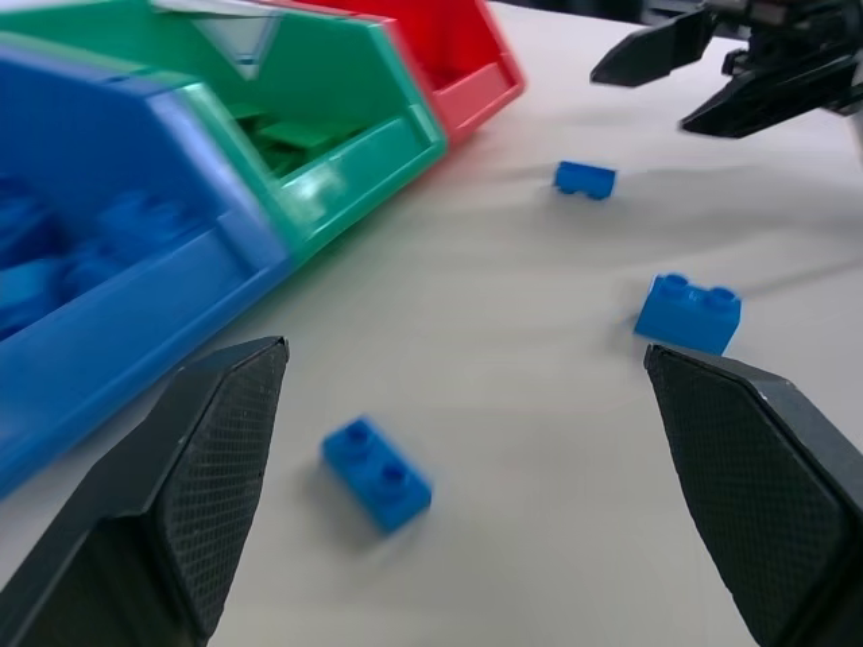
- I'm curious how long the blue brick @ (391, 488) is. Measure in m.
- roughly 0.03 metres
- Let me know whether the blue brick @ (391, 488) exceeds 0.034 metres in width. (Y/N)
- N
